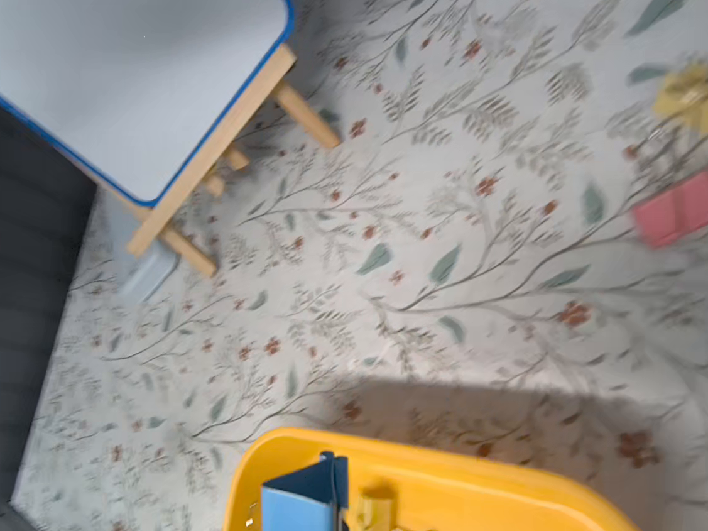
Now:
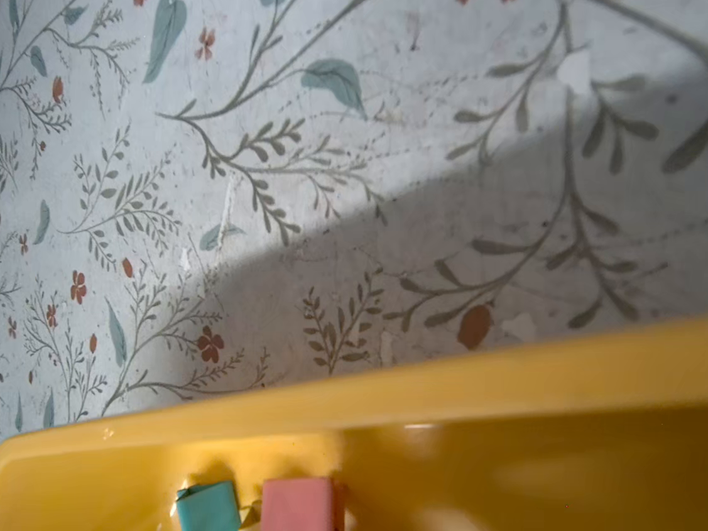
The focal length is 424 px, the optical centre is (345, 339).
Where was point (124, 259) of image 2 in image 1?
[312, 346]
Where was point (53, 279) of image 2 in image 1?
[254, 333]
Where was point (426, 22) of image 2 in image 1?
[497, 328]
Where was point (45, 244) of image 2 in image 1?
[256, 313]
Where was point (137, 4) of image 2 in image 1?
[365, 236]
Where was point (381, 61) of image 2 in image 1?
[475, 332]
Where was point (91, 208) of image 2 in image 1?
[298, 311]
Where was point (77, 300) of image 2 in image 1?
[269, 352]
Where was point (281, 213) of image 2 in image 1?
[411, 368]
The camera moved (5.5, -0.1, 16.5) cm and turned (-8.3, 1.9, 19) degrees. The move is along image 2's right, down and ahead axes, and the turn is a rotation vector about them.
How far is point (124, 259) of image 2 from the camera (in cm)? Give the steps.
Same point in image 1: (312, 346)
Lens distortion: small
Without the rotation = (312, 346) rotated by (8.3, -1.9, -19) degrees = (292, 298)
Shift in x = 292 - 124 = 168 px
Pixels from centre = 292 - 345 = -53 px
Depth = (focal length * move right - pixels from centre * move ahead) / shift = (424 * 5.5 - (-53) * 16.5) / 168 = (2332 - (-874.5)) / 168 = 3206.5 / 168 = 19.1 cm
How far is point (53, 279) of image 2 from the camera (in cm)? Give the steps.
Same point in image 1: (254, 333)
Lens distortion: small
Without the rotation = (254, 333) rotated by (8.3, -1.9, -19) degrees = (232, 305)
Shift in x = 232 - 53 = 179 px
Pixels from centre = 232 - 345 = -113 px
Depth = (focal length * move right - pixels from centre * move ahead) / shift = (424 * 5.5 - (-113) * 16.5) / 179 = (2332 - (-1864.5)) / 179 = 4196.5 / 179 = 23.4 cm
